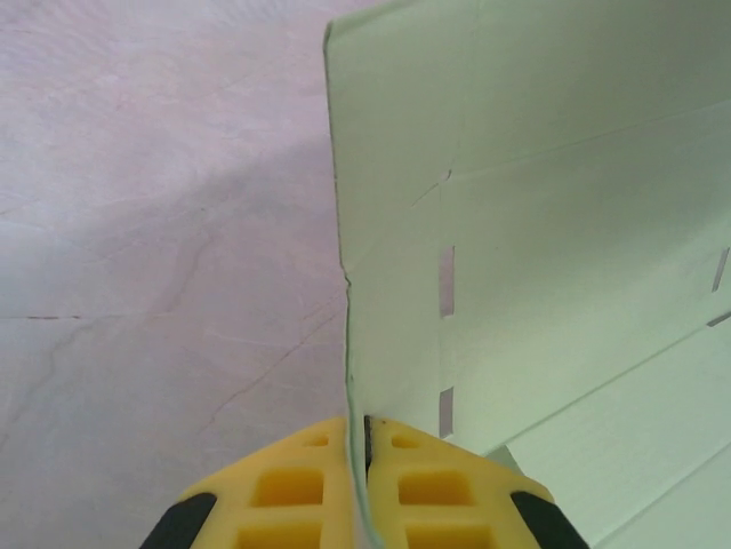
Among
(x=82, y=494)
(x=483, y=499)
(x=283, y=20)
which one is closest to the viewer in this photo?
(x=483, y=499)

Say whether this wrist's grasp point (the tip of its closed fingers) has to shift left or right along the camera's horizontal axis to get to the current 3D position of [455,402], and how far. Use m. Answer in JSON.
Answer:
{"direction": "right", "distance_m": 0.028}

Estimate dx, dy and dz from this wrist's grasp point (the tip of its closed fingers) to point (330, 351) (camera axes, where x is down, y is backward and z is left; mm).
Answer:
(-7, -77, 11)

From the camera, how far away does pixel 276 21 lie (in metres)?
0.314

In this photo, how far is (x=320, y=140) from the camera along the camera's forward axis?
0.242m

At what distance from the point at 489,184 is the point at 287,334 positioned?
3.79 inches

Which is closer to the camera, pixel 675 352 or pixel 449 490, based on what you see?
pixel 449 490

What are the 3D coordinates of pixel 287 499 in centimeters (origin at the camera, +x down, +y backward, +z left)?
(3.5, -7.1, 1.1)

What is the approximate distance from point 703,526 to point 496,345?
0.096m

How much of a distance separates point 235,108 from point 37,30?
0.135m

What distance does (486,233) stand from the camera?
0.115 metres

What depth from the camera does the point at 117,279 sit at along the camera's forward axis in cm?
17.4

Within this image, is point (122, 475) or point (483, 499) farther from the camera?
point (122, 475)

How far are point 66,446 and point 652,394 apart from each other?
0.210m

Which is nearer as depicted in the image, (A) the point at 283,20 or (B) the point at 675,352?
(B) the point at 675,352

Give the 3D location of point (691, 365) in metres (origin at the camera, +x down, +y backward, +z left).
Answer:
(0.037, -0.186, -0.139)

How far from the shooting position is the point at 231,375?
0.519 feet

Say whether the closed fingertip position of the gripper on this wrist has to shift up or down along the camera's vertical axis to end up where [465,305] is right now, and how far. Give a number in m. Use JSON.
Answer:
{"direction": "up", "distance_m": 0.027}

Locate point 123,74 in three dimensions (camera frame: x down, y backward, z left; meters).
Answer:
(-0.114, -0.252, 0.133)

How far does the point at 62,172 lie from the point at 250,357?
0.129m

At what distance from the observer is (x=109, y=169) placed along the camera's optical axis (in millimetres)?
207

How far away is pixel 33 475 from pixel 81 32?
0.260m

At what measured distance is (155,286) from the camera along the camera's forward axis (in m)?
0.175

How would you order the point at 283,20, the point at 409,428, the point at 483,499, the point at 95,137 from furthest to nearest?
the point at 283,20
the point at 95,137
the point at 409,428
the point at 483,499

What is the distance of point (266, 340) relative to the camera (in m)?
0.168

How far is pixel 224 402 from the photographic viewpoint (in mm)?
152

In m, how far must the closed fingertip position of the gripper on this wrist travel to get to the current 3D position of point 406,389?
0.027
